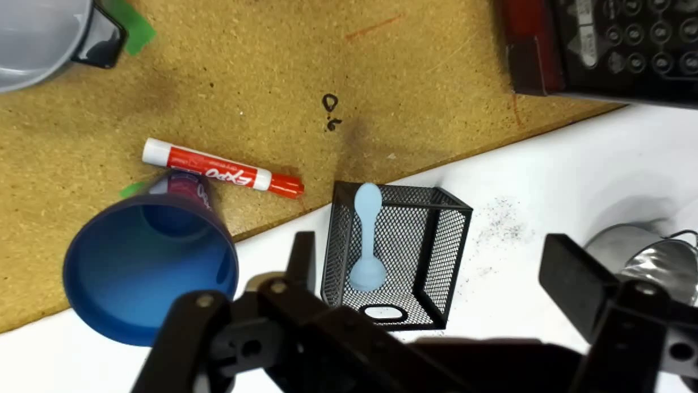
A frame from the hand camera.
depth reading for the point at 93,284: 20.6 cm
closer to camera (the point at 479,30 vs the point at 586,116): the point at 479,30
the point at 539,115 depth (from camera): 38.9 cm
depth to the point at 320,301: 10.7 cm
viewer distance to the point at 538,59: 31.1 cm
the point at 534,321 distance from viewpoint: 46.8 cm
